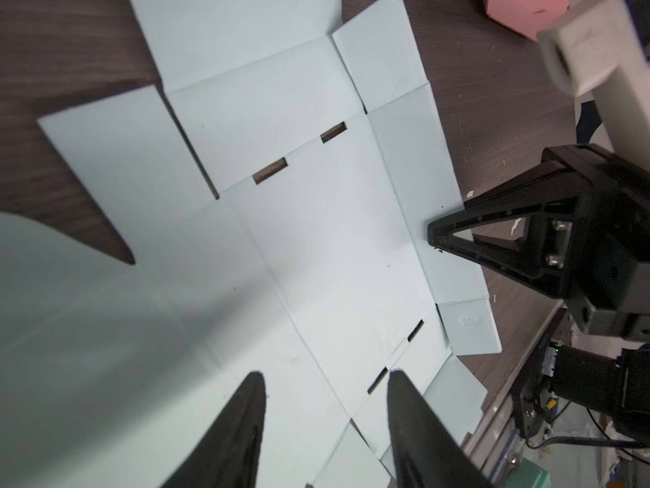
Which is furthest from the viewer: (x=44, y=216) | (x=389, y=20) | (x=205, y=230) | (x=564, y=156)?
(x=564, y=156)

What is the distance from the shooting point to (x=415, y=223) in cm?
19.1

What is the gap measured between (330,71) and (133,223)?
0.399 feet

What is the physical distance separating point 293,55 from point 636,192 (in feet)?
0.576

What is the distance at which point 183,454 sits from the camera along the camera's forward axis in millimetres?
119

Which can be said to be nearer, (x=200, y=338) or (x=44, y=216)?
(x=44, y=216)

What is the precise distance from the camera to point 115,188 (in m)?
0.099

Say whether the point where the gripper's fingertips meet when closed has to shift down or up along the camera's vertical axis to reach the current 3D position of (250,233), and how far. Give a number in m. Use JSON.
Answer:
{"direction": "up", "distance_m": 0.052}

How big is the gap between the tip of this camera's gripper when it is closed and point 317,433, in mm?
84

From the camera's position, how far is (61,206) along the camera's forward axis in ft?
0.297

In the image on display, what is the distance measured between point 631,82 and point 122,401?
9.27 inches

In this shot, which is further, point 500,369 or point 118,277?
point 500,369

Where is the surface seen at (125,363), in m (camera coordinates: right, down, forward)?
(-0.076, 0.042, 0.105)

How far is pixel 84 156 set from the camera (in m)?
0.093

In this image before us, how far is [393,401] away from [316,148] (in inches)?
4.61

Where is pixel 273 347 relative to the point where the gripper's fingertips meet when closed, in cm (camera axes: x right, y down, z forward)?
(-2.5, 0.2, 4.5)

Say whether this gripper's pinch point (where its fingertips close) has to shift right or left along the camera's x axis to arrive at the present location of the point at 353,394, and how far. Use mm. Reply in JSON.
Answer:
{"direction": "right", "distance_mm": 19}

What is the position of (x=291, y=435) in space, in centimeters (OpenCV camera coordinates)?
(-1.8, 9.6, 15.0)

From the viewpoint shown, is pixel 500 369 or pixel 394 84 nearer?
pixel 394 84

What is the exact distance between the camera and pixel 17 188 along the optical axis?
0.085m

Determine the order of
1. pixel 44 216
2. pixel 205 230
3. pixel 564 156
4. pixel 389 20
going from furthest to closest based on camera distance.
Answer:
pixel 564 156
pixel 389 20
pixel 205 230
pixel 44 216

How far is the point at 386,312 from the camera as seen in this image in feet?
0.622

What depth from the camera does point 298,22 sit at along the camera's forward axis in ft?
0.442

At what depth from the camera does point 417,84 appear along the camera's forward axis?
0.150 meters

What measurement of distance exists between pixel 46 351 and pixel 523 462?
0.443 m

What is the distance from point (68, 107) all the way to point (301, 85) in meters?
0.096

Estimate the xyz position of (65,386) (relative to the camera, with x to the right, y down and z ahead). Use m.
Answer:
(-0.089, 0.046, 0.095)
